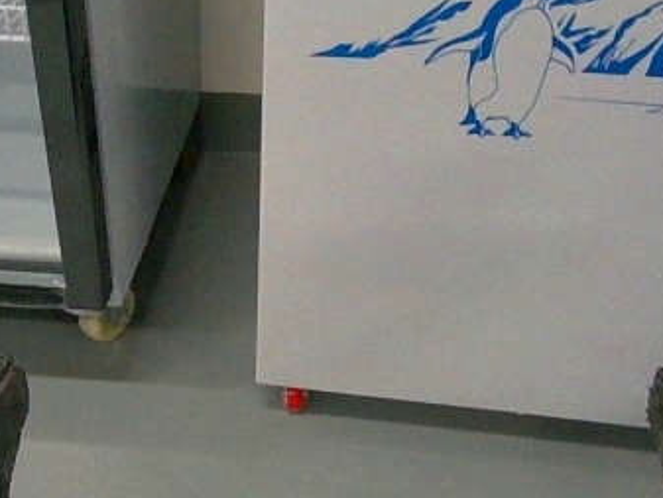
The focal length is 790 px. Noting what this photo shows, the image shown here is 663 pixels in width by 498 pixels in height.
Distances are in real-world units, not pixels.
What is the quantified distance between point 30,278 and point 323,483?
14.03 inches

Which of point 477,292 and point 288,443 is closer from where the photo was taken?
point 477,292

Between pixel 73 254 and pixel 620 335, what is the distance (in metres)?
0.480

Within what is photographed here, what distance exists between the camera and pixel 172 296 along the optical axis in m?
1.032

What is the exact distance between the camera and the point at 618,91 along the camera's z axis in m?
0.553

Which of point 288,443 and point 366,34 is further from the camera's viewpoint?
point 288,443

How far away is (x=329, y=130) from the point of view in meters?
0.585

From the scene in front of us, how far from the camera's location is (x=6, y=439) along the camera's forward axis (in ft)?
0.300

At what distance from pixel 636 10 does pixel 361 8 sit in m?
0.179

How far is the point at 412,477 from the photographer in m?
0.763

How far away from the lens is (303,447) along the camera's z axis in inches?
31.49

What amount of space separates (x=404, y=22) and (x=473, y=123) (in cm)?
9.1

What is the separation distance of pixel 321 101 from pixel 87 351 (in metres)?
0.521

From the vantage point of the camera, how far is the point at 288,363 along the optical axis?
68.3cm

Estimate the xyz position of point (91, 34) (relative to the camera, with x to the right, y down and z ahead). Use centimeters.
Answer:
(-19.1, -17.1, 60.6)

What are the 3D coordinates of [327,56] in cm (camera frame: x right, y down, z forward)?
(-0.4, -13.7, 55.7)

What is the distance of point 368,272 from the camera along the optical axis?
643mm

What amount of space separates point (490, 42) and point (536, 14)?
34 millimetres

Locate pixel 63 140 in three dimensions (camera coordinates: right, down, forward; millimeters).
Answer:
(-227, -92, 648)

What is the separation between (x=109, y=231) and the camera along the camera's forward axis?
730 millimetres
